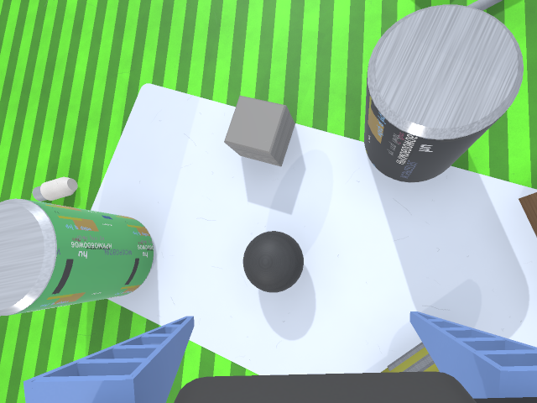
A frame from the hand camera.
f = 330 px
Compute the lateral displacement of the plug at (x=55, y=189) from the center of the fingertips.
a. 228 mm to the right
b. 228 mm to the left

b. 228 mm to the left

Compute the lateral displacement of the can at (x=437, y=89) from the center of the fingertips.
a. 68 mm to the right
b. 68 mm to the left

a. 68 mm to the right

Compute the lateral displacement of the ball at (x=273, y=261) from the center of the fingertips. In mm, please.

15 mm to the left

